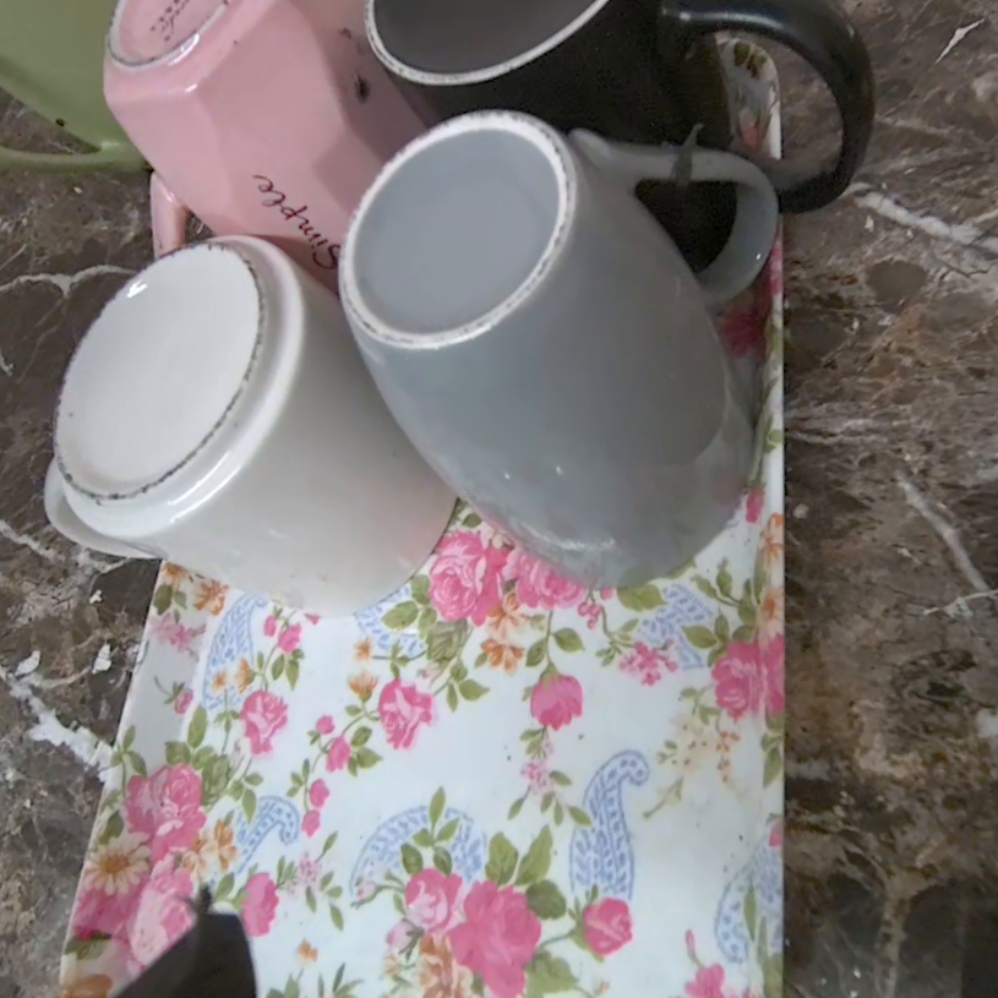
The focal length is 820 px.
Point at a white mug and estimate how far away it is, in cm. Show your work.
Position in the image: (236, 462)
Edges: (217, 578), (308, 277)
Size in pixels = sqrt((308 - 217)^2 + (578 - 277)^2) = 314 px
Actual size: about 7.8 cm
Distance = focal length * actual size / size in pixels = 820 * 7.8 / 314 = 20.4 cm
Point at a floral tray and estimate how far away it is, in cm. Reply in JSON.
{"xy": [464, 783], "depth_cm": 23.0}
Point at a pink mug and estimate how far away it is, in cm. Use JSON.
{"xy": [252, 94], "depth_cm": 20.6}
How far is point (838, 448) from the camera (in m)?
0.228
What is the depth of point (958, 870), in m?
0.186
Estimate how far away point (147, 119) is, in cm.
21.0
